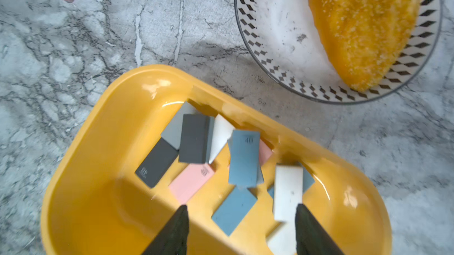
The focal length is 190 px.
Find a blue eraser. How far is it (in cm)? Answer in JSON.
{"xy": [228, 217], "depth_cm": 18.6}
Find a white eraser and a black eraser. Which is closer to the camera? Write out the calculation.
White eraser: at (288, 174), depth ≈ 17.2 cm
Black eraser: at (159, 159), depth ≈ 19.8 cm
Depths: 17.2 < 19.8
Closer: white eraser
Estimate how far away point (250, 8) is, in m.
0.210
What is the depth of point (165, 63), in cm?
23.0
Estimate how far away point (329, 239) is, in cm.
7.0
